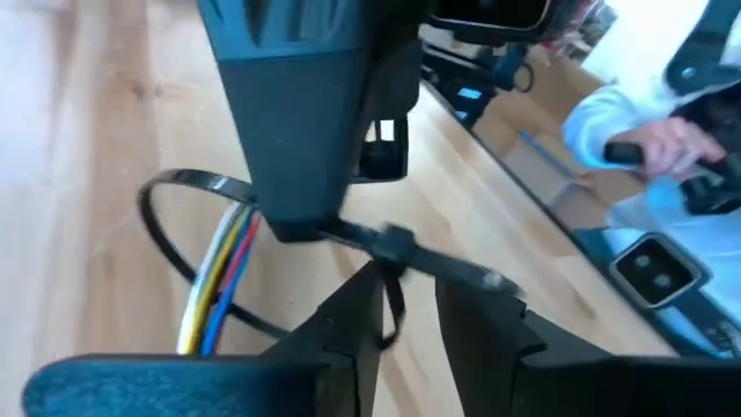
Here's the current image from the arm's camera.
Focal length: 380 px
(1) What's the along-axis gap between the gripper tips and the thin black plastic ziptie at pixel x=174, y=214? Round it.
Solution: 3 in
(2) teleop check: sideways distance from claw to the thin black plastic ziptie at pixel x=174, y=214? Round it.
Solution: left 4 in
